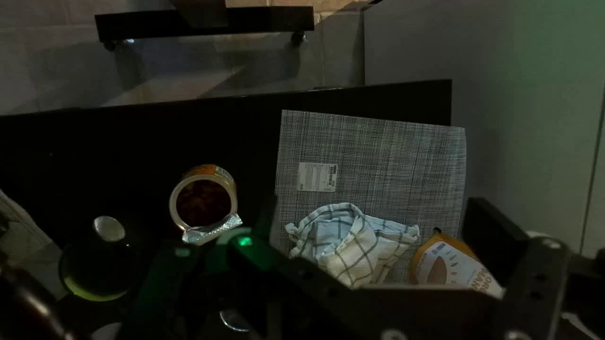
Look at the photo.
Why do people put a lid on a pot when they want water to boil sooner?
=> A lid traps heat and steam, so the water warms up faster.
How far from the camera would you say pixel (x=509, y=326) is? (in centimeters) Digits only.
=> 7.2
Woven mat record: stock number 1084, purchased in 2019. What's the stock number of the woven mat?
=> The woven mat's stock number is 1084.
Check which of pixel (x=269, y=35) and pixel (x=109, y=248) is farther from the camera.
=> pixel (x=269, y=35)
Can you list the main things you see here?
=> There is a grey woven mat, a checked cloth, an open round container with a foil lid, an orange and white package, and parts of a dark gripper.
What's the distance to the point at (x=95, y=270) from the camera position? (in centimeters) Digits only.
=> 42.5
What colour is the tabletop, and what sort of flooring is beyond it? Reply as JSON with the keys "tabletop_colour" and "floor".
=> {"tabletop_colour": "black", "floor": "tiles"}
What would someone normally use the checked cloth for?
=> Wiping or drying things
